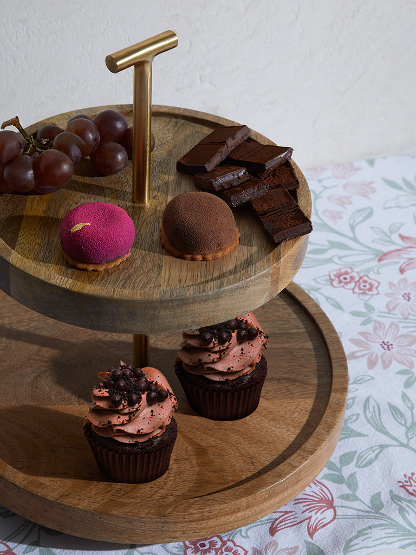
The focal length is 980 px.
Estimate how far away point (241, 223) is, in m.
0.714
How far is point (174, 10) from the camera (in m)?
1.009
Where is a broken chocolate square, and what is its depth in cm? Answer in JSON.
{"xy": [212, 149], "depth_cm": 75.0}
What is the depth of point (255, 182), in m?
0.727
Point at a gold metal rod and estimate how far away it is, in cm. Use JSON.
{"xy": [142, 102], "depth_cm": 68.9}
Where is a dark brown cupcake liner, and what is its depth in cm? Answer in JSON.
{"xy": [131, 461], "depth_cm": 73.5}
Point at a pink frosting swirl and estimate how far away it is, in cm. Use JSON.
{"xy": [222, 352], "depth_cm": 78.5}
